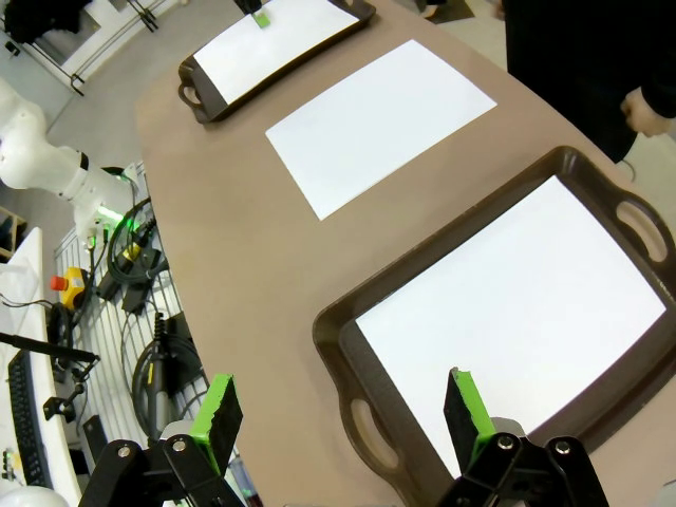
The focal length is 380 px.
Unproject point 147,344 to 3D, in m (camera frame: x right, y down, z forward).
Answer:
(-0.398, 0.166, 0.711)

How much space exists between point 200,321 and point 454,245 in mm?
357

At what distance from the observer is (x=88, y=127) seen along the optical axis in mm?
2852

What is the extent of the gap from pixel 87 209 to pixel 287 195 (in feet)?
1.936

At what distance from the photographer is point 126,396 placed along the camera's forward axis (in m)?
0.693

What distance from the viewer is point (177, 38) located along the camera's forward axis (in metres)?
2.814

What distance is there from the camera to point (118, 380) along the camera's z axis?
71.4 cm

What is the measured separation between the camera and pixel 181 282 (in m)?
0.551

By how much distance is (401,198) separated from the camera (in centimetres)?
47.4

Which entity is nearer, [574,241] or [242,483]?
[574,241]

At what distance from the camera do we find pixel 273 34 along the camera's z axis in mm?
700

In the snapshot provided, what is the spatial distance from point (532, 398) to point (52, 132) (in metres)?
4.813

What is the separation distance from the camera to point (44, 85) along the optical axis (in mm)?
3069

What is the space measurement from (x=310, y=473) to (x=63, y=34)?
4765 mm

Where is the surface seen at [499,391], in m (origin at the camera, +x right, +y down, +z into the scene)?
(0.163, 0.130, 0.354)

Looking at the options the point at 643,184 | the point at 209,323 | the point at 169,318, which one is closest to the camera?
the point at 209,323

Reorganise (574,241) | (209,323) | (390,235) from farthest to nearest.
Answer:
(209,323)
(390,235)
(574,241)

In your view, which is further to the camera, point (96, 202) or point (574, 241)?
point (96, 202)

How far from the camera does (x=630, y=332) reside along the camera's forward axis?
12.64 inches

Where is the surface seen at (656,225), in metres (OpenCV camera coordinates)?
(0.356, -0.044, 0.322)

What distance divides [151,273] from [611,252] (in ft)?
2.609

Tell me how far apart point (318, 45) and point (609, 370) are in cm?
65.7

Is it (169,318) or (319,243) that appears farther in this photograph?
(169,318)
